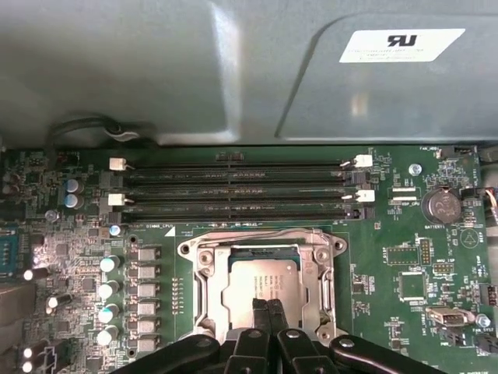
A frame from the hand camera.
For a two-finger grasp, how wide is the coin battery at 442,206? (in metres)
0.024 metres
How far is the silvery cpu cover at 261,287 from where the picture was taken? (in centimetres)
17.9 centimetres
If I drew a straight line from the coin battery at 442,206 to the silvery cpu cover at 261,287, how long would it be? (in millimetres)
122 millimetres
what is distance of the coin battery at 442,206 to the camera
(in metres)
0.189 metres
